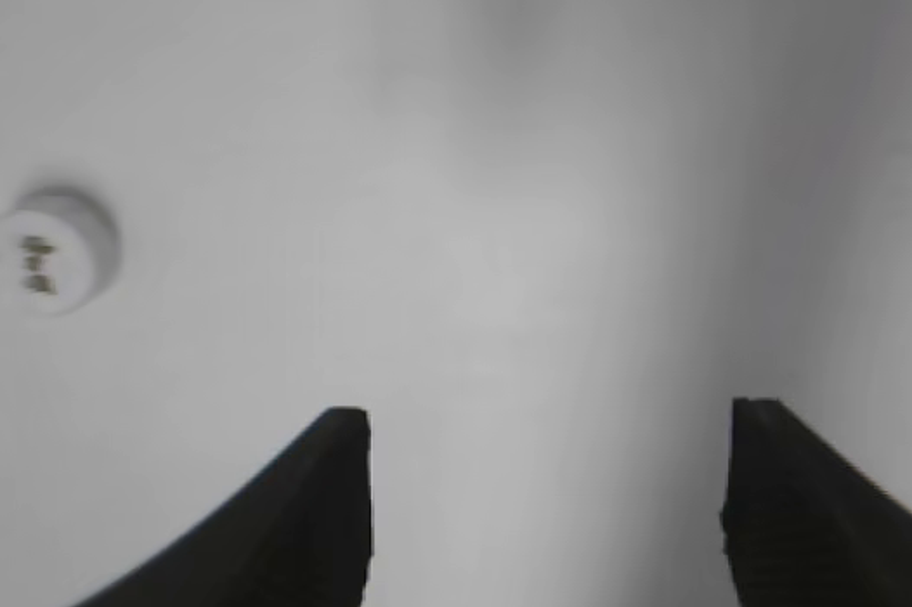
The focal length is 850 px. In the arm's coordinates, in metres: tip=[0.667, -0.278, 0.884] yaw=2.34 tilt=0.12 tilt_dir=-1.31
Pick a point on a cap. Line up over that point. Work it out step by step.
Cap: at (63, 255)
Going straight down, the gripper lands at: (583, 241)
Gap right in the image ~ -0.134 m
Gap up in the image ~ -0.006 m
Image right, in the arm's axes = (cos(yaw), sin(yaw)) = (cos(2.34), sin(2.34)) = (-0.696, 0.718)
Image up, in the arm's axes = (-sin(yaw), cos(yaw)) = (-0.718, -0.696)
Move = gap right * image right + gap up * image up = -0.134 * (-0.696, 0.718) + (-0.006) * (-0.718, -0.696) = (0.098, -0.092) m
New position = tip + move = (0.667, -0.278) + (0.098, -0.092) = (0.765, -0.370) m
Length of the move = sqrt(0.098**2 + (-0.092)**2) = 0.134 m
Lined up already (within 0.02 m)? 0.134 >= 0.02, so no
